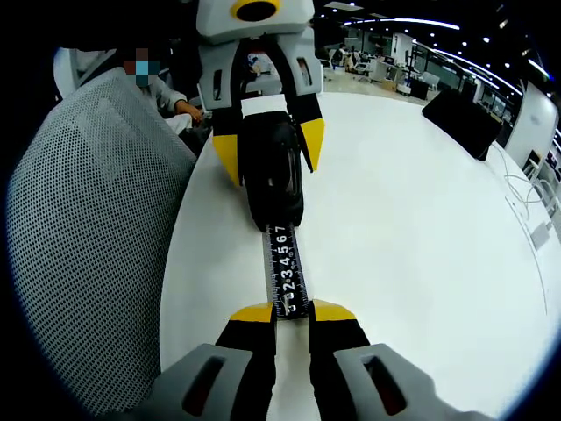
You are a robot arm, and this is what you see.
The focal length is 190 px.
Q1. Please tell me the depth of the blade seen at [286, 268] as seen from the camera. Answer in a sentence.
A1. The blade seen at [286, 268] sits 5.3 in from the camera.

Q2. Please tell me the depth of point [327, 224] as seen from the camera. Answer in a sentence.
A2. Point [327, 224] sits 6.6 in from the camera.

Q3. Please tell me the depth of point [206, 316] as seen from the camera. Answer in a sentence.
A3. Point [206, 316] sits 4.7 in from the camera.

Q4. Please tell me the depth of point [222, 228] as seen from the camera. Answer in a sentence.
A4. Point [222, 228] sits 6.7 in from the camera.

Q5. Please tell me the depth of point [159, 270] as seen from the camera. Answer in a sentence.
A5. Point [159, 270] sits 6.1 in from the camera.

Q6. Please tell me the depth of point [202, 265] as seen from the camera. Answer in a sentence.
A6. Point [202, 265] sits 5.8 in from the camera.

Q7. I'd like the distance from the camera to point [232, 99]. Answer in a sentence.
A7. The distance between the camera and point [232, 99] comes out to 4.9 in.

